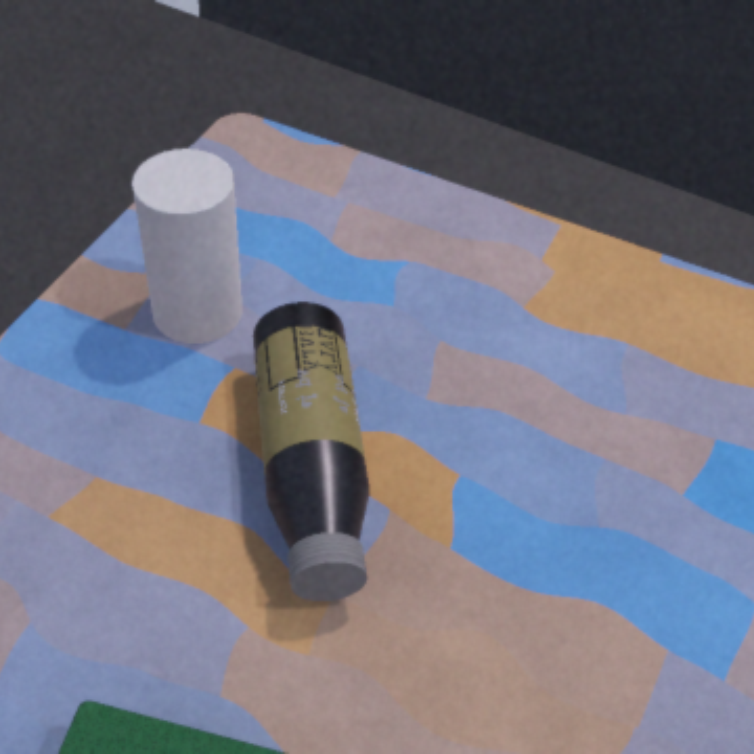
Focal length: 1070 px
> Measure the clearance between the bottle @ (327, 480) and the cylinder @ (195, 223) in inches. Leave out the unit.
1.0
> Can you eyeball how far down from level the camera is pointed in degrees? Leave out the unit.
49
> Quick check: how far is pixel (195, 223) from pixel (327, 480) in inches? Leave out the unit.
5.1
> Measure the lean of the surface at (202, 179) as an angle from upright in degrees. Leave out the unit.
90
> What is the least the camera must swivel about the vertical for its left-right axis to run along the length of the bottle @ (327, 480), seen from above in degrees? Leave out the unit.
82
